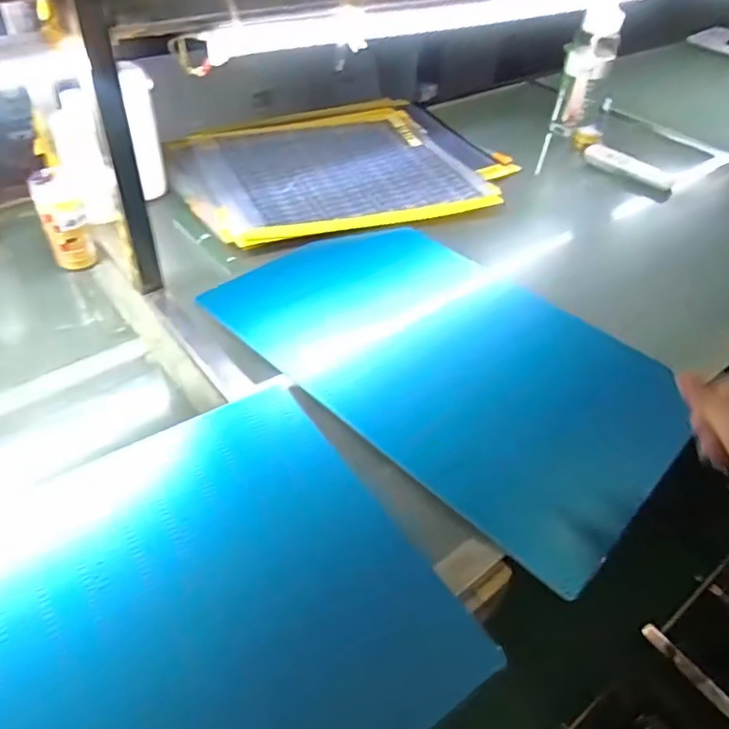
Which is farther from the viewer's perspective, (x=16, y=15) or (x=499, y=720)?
(x=499, y=720)

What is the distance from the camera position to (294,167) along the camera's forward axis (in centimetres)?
96.7

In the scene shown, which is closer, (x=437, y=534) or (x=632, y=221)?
(x=437, y=534)

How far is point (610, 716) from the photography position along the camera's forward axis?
2.755 ft

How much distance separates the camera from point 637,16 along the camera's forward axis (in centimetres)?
194.2

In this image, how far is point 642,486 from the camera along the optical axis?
0.546 meters

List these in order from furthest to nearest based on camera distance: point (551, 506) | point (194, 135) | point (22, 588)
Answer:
point (194, 135) → point (551, 506) → point (22, 588)

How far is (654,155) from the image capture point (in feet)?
4.100

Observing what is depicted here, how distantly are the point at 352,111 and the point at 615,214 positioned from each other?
61.2 cm

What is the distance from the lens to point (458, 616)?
17.83 inches

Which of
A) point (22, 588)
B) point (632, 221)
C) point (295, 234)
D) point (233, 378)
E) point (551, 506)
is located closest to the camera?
point (22, 588)

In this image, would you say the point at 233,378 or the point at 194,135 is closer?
the point at 233,378

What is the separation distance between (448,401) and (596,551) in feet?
0.678

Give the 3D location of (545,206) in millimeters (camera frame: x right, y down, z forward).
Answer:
(420, -366, 1348)

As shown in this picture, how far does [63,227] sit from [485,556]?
1.945ft

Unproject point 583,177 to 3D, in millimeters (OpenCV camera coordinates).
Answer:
(474, -406, 1260)

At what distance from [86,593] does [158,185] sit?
60.5cm

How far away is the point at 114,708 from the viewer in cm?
40.2

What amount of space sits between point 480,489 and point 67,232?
557mm

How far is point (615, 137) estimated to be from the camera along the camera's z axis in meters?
1.289

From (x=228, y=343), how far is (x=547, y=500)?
0.375 meters

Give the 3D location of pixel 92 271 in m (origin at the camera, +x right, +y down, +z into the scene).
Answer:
(-0.347, -0.119, 0.731)

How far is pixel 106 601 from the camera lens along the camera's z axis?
1.443 ft
